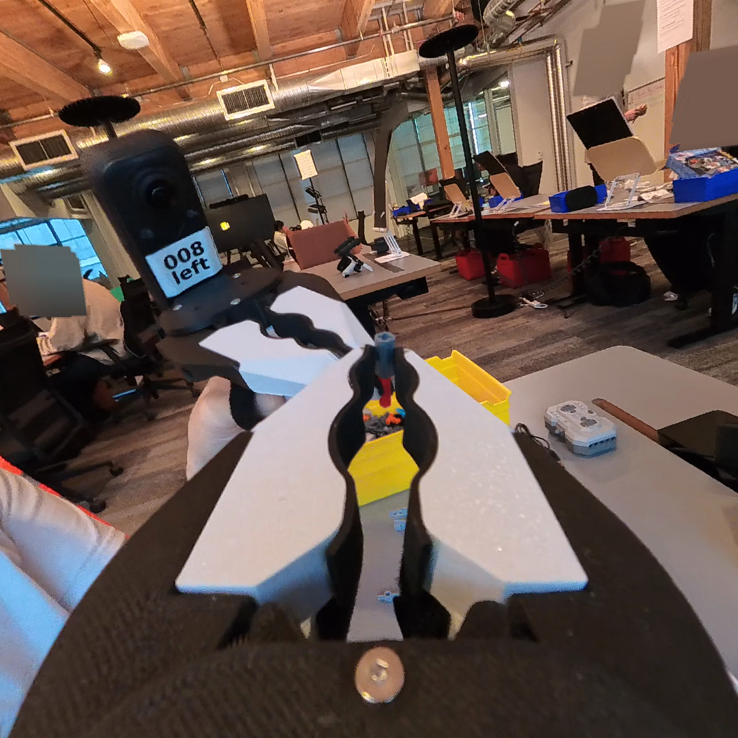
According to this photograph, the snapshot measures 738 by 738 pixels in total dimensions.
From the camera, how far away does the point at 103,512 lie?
220.4 centimetres

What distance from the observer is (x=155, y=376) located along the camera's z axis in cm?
429.1

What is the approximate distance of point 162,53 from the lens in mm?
5120

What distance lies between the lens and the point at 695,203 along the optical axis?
1829 mm

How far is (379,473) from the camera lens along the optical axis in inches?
22.15

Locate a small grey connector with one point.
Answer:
[383,349]

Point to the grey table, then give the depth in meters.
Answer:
(643,453), 0.518 meters

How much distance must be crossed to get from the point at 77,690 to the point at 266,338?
151mm

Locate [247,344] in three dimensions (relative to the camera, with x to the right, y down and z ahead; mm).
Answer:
(-55, -11, 194)

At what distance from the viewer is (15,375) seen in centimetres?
211.8

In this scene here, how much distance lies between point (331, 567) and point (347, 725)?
0.026m

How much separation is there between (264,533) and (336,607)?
0.396 meters

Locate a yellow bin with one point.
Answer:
[471,380]

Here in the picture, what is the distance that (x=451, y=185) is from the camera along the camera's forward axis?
15.005ft

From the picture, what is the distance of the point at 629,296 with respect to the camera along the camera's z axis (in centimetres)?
278.1

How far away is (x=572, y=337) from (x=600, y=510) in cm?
283.1

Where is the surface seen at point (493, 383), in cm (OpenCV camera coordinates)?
(18.4, 2.3, 59.8)
